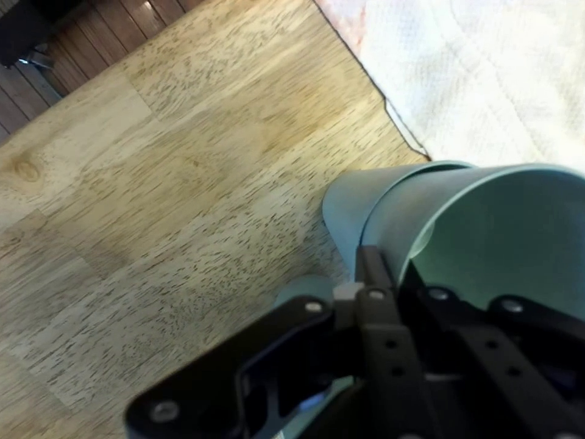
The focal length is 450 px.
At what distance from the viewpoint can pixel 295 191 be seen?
1.075 ft

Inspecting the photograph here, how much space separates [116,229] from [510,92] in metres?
0.306

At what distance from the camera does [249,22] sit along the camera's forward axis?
296 mm

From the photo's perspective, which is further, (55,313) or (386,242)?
(55,313)

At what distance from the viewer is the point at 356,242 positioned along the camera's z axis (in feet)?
0.695

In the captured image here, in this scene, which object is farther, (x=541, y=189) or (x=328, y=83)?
(x=328, y=83)

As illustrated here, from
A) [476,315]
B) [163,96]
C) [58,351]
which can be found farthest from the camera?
[58,351]

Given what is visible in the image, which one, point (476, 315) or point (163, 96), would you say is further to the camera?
point (163, 96)

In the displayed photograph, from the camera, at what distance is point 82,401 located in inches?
13.15

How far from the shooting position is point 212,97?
0.303 meters

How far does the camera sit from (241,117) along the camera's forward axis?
0.309 meters

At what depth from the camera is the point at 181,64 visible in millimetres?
294

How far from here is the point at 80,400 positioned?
1.095 feet

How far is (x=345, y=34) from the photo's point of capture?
0.307 meters

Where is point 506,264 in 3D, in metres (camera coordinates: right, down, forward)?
(0.107, 0.023, 0.222)

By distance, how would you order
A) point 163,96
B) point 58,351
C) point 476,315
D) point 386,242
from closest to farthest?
point 476,315 < point 386,242 < point 163,96 < point 58,351

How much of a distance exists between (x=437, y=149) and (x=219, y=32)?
177mm

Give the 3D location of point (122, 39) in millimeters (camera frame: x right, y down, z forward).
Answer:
(-419, -442, 1115)

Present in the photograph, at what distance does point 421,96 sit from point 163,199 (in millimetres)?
199

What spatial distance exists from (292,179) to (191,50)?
4.29 inches

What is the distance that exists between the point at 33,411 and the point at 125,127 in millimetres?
218

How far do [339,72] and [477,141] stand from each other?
12.1cm

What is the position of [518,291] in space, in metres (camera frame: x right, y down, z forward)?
(0.110, 0.035, 0.215)
